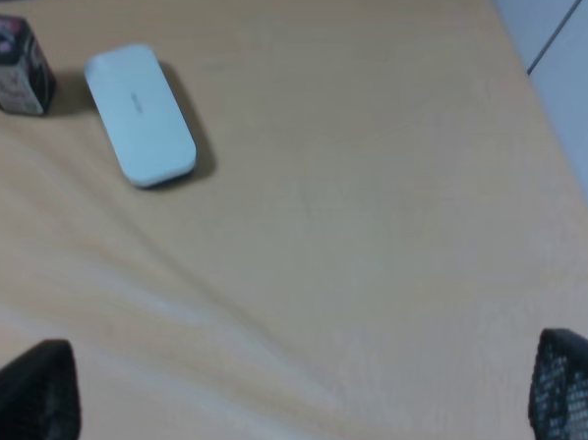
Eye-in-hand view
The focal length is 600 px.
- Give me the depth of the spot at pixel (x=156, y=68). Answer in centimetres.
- Its depth is about 50.8 cm.
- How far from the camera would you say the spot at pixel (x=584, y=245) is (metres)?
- Looks like 0.501 m.
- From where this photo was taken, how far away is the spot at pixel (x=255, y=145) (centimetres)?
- The spot at pixel (x=255, y=145) sits about 51.6 cm away.
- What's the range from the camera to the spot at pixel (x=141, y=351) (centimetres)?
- Maybe 44.1 cm.
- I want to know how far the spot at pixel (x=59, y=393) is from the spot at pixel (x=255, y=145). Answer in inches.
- 16.8 in or so.
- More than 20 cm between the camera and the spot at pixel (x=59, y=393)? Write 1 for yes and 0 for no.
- 0
